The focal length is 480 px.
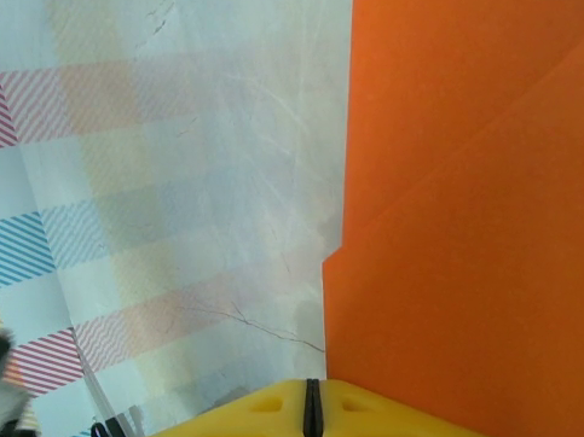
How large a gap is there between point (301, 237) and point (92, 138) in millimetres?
166

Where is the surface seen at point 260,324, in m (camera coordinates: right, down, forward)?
(-0.008, 0.027, 0.122)

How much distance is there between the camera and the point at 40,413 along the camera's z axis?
674 millimetres

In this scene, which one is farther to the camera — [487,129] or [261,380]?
[261,380]

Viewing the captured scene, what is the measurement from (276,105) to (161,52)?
0.06 metres

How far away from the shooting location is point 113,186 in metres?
0.21

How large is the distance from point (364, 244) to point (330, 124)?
0.066 ft

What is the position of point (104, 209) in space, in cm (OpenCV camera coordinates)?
(-9.5, -0.5, 24.5)

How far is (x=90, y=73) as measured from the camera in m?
0.20

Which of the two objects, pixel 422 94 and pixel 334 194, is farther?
pixel 334 194

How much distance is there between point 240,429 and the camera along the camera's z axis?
0.07 m

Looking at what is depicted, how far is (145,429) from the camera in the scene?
34.4 cm

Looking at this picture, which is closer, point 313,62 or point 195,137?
point 313,62

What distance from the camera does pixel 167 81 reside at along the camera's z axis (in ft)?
0.42

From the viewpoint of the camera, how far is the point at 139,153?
0.550 ft

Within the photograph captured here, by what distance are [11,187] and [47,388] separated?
288 mm

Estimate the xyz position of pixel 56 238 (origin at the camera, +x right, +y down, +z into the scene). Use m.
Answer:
(-0.244, 0.021, 0.498)

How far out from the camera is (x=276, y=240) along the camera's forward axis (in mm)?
103

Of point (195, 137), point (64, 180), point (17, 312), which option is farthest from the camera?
point (17, 312)

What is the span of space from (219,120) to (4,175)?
583 mm

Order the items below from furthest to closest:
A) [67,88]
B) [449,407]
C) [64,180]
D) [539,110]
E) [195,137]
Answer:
[64,180], [67,88], [195,137], [449,407], [539,110]

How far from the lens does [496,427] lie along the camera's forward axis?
6.2 centimetres
